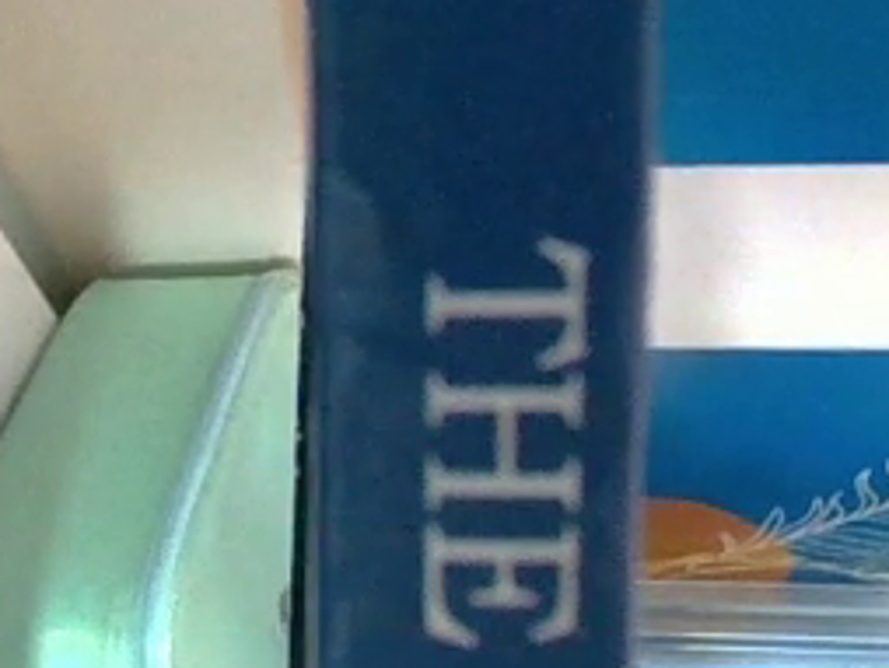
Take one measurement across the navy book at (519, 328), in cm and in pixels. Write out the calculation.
Actual span ≈ 1.1 cm
Opposite edges: (310, 327), (643, 329)
Apparent span = √((643 - 310)² + (329 - 327)²) = 333 px
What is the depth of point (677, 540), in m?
0.783
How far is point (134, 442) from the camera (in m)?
0.493
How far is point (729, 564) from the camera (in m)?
0.803
